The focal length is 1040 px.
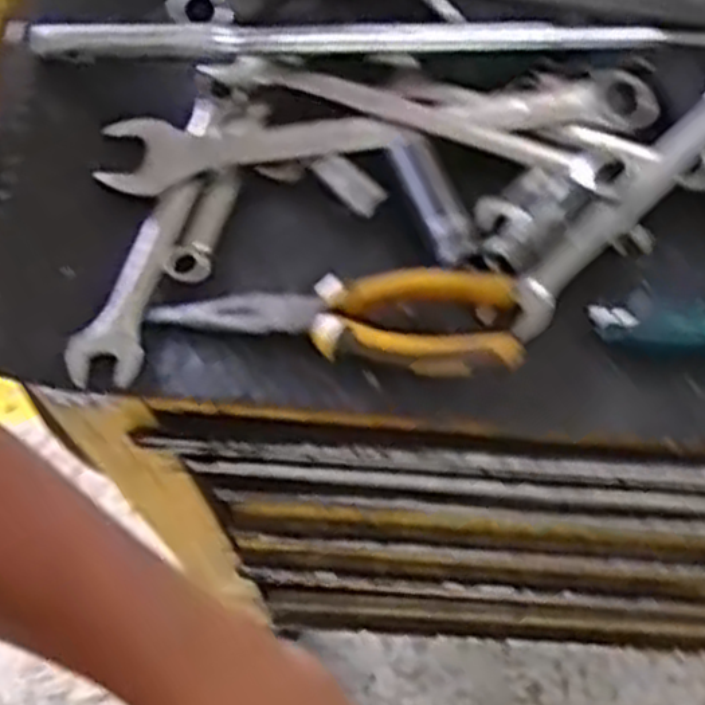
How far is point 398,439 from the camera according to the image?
588mm

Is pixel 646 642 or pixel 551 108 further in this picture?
pixel 646 642

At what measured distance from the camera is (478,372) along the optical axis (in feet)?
1.715

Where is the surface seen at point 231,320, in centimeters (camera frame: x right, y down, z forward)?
(-6.2, -1.6, 54.2)

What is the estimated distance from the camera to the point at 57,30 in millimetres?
574

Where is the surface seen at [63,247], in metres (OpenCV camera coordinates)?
(-0.154, -0.056, 0.570)

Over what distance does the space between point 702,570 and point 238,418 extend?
436mm

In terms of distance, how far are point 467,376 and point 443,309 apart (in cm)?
4.4

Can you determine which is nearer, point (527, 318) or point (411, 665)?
point (527, 318)

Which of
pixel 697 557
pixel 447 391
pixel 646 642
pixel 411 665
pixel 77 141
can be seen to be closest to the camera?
pixel 447 391

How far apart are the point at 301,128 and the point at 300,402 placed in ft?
0.523

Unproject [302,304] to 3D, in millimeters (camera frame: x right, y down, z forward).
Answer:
(-25, -25, 543)

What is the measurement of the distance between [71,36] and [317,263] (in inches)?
7.06

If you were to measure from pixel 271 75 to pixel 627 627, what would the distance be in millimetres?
728

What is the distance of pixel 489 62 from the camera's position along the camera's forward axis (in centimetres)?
60.6

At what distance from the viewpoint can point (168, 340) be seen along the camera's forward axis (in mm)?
547

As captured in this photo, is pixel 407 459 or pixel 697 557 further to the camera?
pixel 697 557

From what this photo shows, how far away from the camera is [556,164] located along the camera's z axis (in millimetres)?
574

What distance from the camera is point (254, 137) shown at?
588 millimetres

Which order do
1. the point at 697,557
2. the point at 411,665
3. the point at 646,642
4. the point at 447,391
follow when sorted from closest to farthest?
the point at 447,391
the point at 697,557
the point at 646,642
the point at 411,665

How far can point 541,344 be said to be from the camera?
53.4 centimetres

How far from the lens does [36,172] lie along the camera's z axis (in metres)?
0.567

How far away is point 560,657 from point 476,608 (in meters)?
0.390
